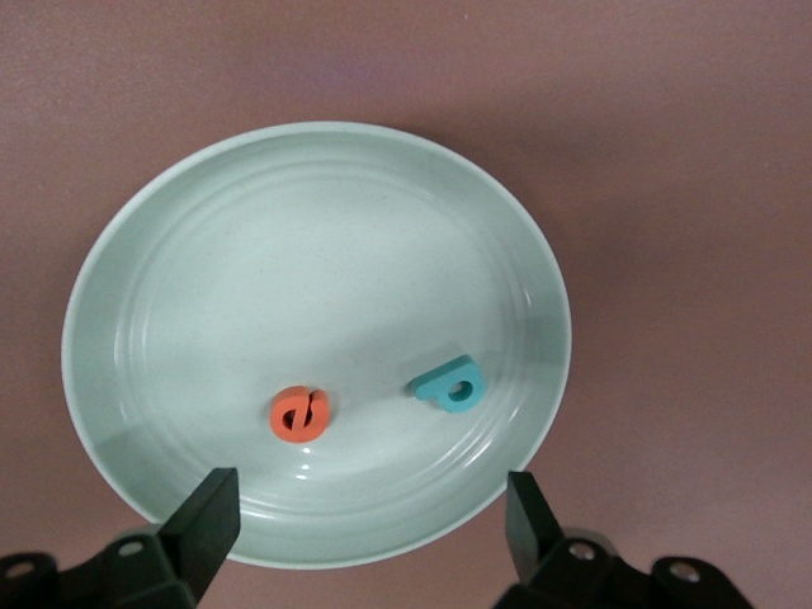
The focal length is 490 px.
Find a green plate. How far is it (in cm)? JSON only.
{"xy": [164, 255], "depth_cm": 18.3}
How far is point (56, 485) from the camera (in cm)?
22.1
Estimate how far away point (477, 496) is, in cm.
23.7
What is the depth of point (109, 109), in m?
0.172
